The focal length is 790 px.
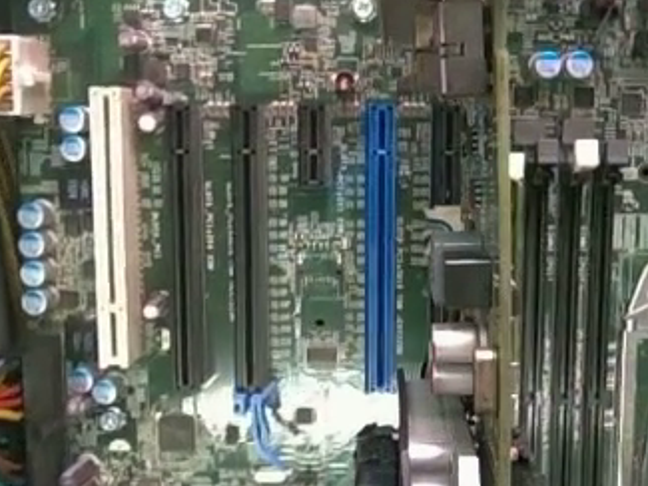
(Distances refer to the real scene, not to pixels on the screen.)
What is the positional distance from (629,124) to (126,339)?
168 mm

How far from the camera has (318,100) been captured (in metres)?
0.244

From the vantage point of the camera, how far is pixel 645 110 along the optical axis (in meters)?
0.234

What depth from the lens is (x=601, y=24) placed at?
0.228m

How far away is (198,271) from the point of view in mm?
253

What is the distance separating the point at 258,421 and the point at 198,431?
2.8 centimetres

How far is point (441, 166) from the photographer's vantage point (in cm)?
23.7

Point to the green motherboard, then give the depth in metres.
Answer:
[316, 325], 0.254 metres

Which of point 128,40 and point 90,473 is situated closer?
point 128,40

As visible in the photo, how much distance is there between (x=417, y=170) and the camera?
24.3 cm

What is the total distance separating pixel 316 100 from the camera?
0.799ft

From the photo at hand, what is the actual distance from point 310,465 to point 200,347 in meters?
0.053

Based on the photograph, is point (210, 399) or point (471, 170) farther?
point (210, 399)

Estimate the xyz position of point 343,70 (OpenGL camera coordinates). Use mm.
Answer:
(6, 53, -242)

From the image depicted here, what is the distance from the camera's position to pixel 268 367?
0.842 feet

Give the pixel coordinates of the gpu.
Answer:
(497, 325)

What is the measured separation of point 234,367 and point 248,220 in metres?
0.048

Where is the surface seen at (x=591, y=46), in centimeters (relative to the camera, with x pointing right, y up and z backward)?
(8.2, 6.1, -23.3)
